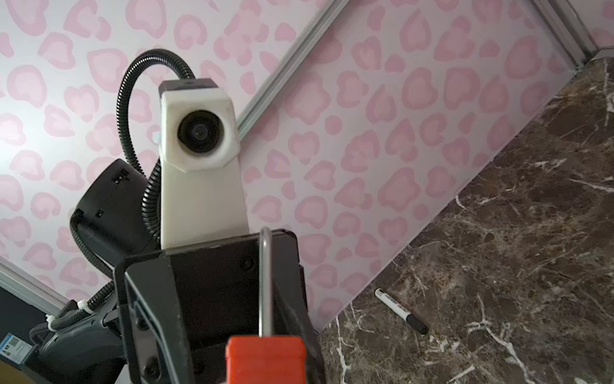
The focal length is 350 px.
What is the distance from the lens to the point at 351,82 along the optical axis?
68.2cm

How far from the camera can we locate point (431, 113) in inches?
28.50

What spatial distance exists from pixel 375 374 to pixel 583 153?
0.431 meters

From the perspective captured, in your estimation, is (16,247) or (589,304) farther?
(16,247)

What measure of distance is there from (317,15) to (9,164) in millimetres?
630

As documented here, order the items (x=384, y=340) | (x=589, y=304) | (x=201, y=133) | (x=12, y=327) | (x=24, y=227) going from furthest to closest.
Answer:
1. (x=12, y=327)
2. (x=24, y=227)
3. (x=384, y=340)
4. (x=589, y=304)
5. (x=201, y=133)

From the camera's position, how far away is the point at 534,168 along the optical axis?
1.984ft

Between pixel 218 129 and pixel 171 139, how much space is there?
23mm

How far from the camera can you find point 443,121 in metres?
0.732

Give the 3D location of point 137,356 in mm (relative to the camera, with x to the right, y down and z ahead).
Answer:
(-83, 75, 156)

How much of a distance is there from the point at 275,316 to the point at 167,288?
0.153 ft

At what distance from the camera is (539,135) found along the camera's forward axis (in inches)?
25.28

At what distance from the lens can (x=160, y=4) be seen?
59.0 centimetres

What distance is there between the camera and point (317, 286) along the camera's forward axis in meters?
0.789

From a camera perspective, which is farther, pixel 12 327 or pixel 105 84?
pixel 12 327

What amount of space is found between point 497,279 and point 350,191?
1.007 ft

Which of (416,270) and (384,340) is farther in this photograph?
(416,270)

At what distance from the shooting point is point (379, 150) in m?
0.729

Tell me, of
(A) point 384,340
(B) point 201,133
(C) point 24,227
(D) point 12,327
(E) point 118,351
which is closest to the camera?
(B) point 201,133

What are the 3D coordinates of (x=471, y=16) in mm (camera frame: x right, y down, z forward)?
(286, -292, 684)

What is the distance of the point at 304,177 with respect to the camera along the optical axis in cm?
71.7

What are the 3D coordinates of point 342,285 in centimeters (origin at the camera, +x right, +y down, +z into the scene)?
(7.6, 20.1, 79.8)

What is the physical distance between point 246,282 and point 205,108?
86mm
